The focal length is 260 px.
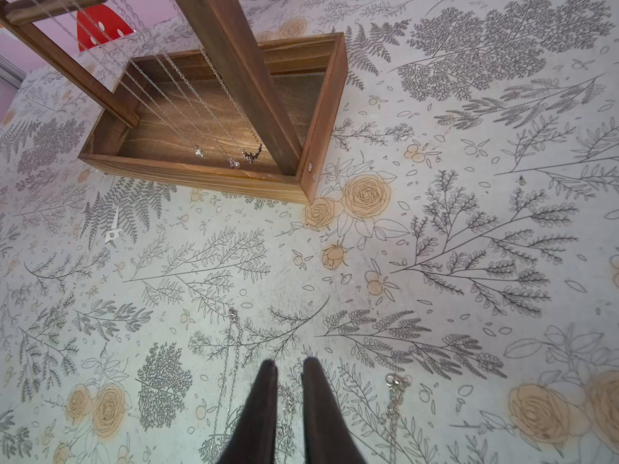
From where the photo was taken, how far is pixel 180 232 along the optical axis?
260mm

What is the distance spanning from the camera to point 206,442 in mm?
183

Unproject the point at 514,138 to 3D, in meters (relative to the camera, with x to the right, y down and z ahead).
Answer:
(0.141, -0.060, 0.191)

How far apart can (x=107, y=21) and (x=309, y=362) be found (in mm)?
625

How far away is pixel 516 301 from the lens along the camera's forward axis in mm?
159

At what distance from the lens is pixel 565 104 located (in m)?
0.19

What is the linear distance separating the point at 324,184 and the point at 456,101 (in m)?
0.12

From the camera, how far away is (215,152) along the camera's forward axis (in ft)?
0.88

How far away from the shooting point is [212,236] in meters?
0.24

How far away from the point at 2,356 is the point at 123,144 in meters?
0.27

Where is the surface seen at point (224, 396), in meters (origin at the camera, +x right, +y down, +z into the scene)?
(-0.065, 0.115, 0.190)

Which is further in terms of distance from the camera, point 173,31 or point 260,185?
point 173,31

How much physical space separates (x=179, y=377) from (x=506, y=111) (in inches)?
12.47

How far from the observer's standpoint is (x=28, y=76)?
0.50 metres

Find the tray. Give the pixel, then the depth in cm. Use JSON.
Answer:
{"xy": [194, 176], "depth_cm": 23.5}

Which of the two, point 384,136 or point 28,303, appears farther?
point 28,303

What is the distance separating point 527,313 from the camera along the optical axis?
0.510 ft

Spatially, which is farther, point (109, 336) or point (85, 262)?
point (85, 262)
